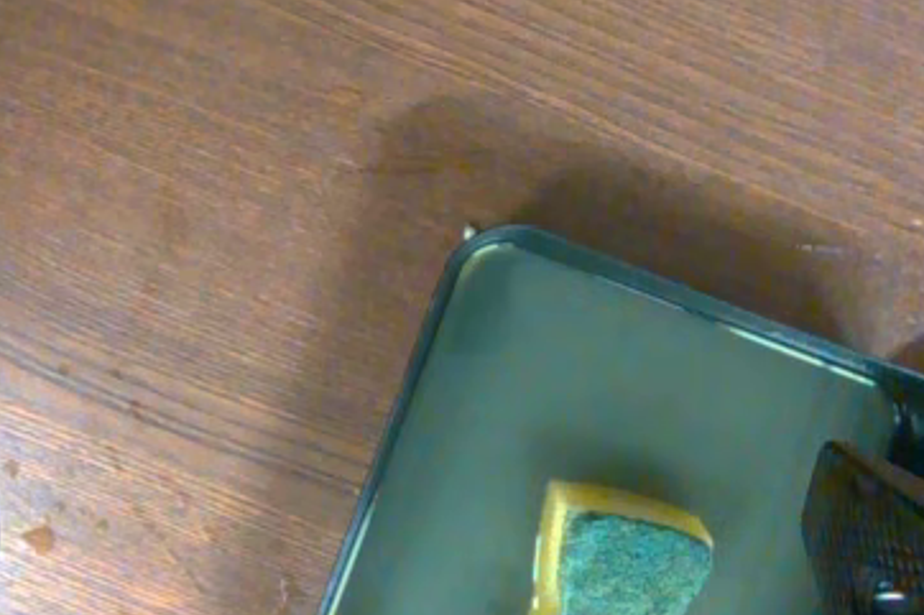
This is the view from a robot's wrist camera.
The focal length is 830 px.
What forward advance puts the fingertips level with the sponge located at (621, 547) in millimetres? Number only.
130
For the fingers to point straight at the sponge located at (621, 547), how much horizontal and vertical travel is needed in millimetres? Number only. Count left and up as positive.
[-74, -157]
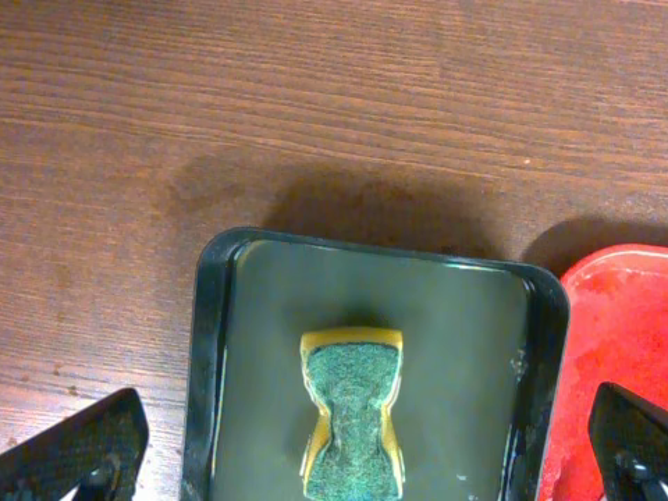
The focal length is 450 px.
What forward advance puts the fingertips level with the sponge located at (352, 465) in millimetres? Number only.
98
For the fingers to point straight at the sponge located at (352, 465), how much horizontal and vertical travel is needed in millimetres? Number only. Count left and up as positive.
[10, -140]
